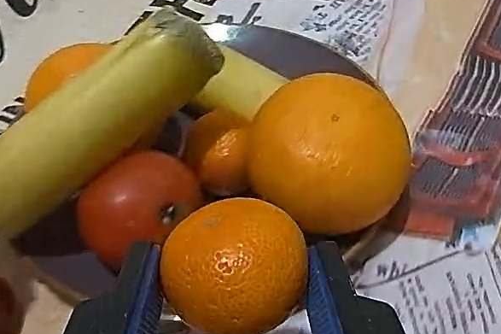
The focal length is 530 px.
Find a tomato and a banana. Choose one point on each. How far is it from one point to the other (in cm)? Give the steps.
Tomato: pixel (142, 195), depth ≈ 18.8 cm
Banana: pixel (95, 117), depth ≈ 18.7 cm
Difference across the image ≈ 3.3 cm
Depth difference = 18.8 − 18.7 = 0.1 cm
Straight-line distance = √(difference across the image² + depth difference²) = √(3.3² + 0.1²) = 3.3 cm
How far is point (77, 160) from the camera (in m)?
0.19
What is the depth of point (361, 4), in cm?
32.9
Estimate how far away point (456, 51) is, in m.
0.28
